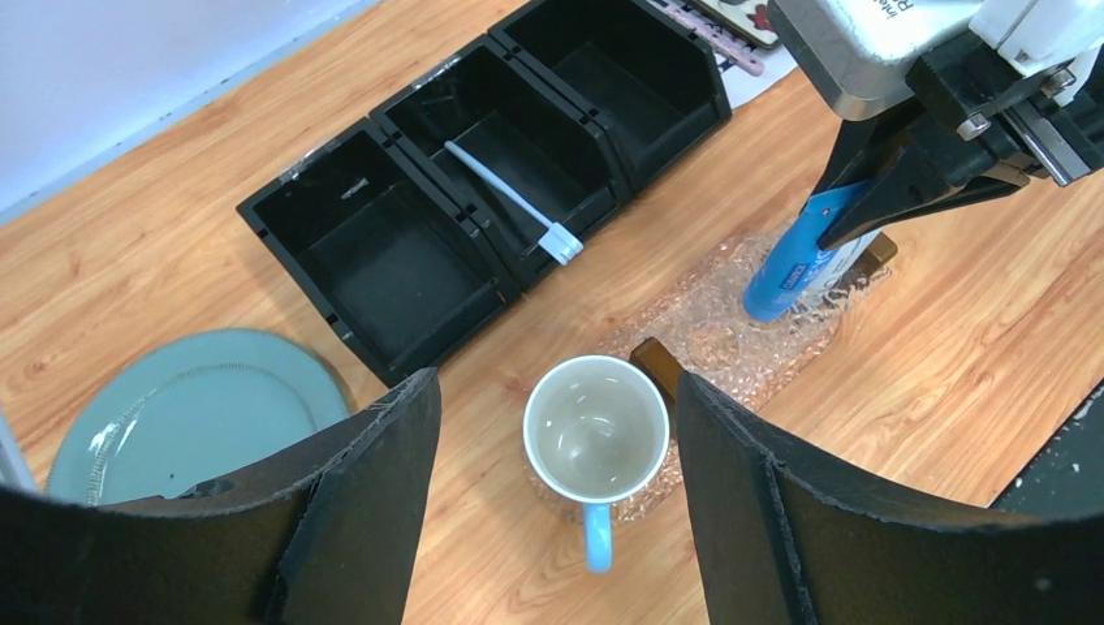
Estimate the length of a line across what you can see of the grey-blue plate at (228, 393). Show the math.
Physical size ≈ 20.0 cm
Edge pixels: (51, 472), (313, 358)
Size in pixels = √((313 − 51)² + (472 − 358)²) = 286 px
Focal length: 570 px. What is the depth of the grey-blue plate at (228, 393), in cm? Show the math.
Distance from the camera = focal length × physical size ÷ size in pixels = 570 × 20.0 ÷ 286 = 39.9 cm
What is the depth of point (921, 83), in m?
0.11
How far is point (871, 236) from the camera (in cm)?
33.0
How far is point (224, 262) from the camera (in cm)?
48.3
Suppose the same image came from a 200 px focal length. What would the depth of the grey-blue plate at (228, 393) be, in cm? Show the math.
Distance from the camera = focal length × physical size ÷ size in pixels = 200 × 20.0 ÷ 286 = 14.0 cm
